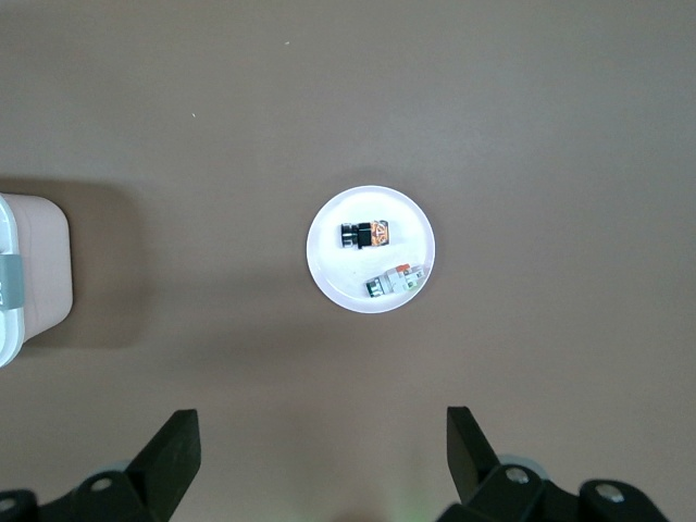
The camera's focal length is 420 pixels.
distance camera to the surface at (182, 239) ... 63.3 cm
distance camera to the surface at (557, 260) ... 62.4 cm
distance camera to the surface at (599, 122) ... 59.5 cm
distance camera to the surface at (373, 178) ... 61.4 cm
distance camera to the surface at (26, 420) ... 68.0 cm
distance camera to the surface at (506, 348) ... 64.4 cm
